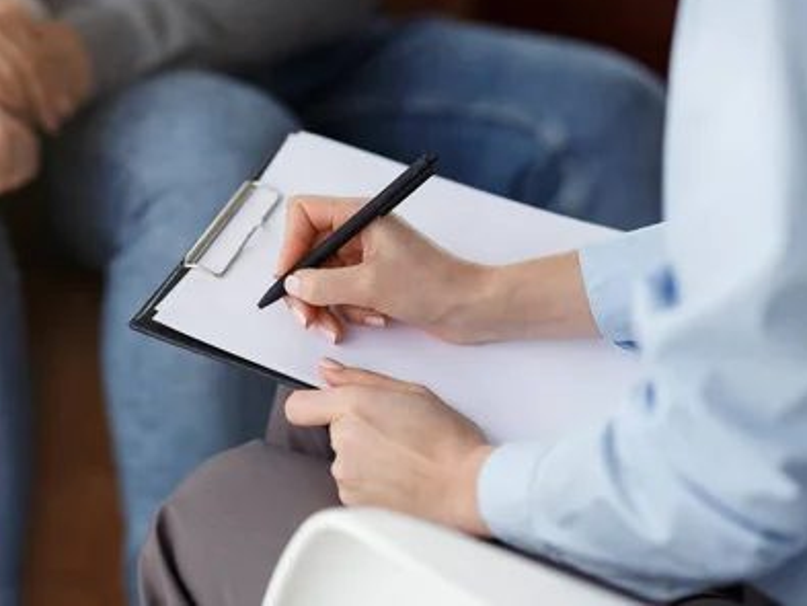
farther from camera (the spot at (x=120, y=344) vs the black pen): the spot at (x=120, y=344)
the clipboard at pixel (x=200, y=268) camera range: 149 centimeters
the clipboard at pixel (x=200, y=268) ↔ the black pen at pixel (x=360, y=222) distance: 13 centimeters
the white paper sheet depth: 147 centimeters
